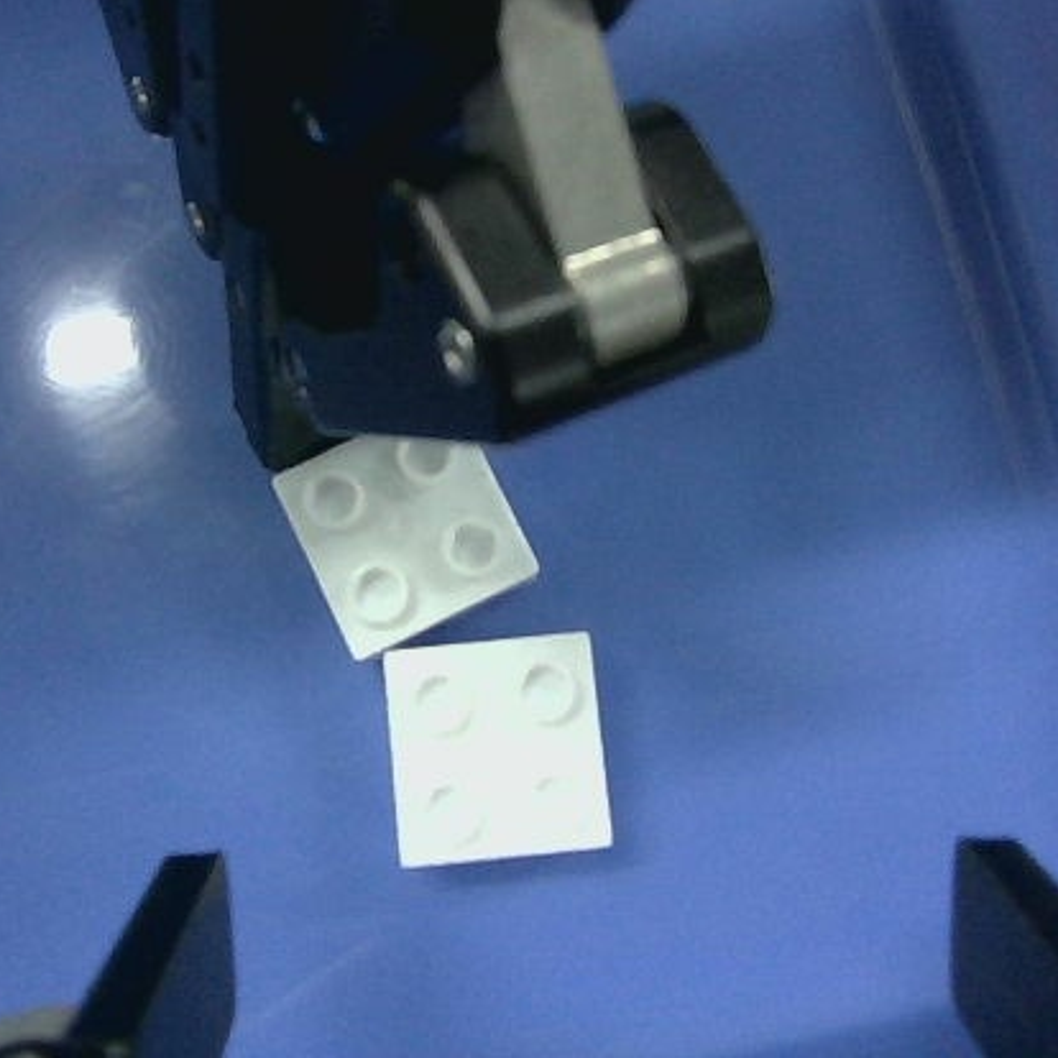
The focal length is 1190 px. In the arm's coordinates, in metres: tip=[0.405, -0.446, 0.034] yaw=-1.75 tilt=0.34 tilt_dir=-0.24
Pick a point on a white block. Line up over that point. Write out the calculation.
White block: at (494, 719)
Where the gripper would land: (575, 860)
Gap right in the image ≈ -0.011 m
Gap up in the image ≈ 0.020 m
Image right, in the arm's axes = (cos(yaw), sin(yaw)) = (cos(-1.75), sin(-1.75)) = (-0.178, -0.984)
Image up, in the arm's axes = (-sin(yaw), cos(yaw)) = (0.984, -0.178)
Move = gap right × image right + gap up × image up = -0.011 × (-0.178, -0.984) + 0.020 × (0.984, -0.178) = (0.022, 0.007) m
Target = tip + move = (0.405, -0.446) + (0.022, 0.007) = (0.427, -0.439) m
Length of the move = √(0.022² + 0.007²) = 0.023 m
Lined up to begin with (within 0.02 m)? 0.023 ≥ 0.02, so no
